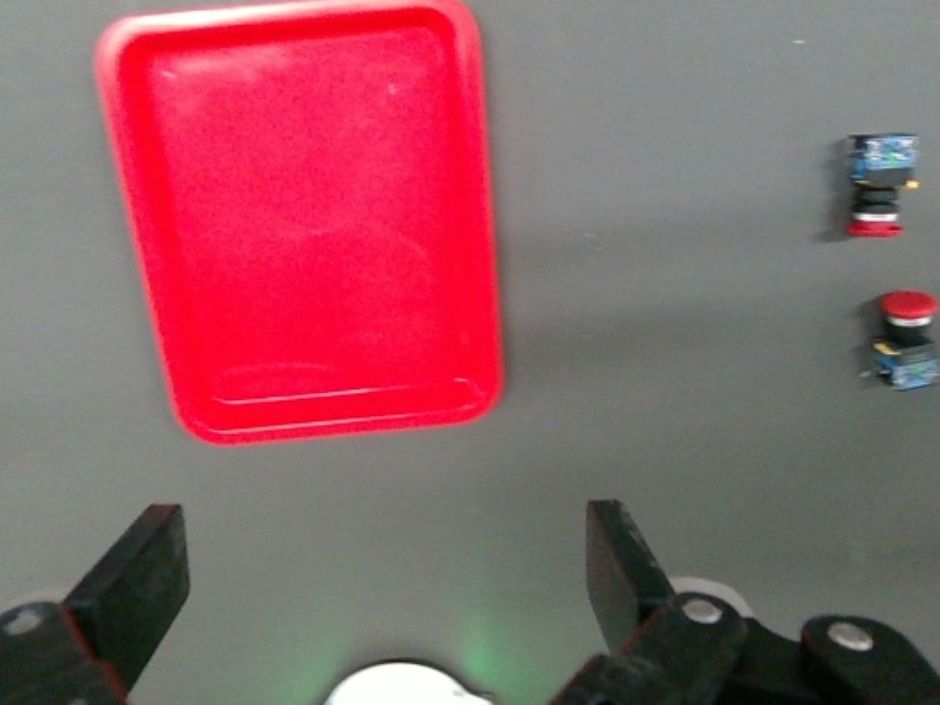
the red tray width estimate: 26.8 cm
distance camera to the red-capped button at pixel <909, 305>: 55.6 cm
camera-to-red tray distance: 51.9 cm
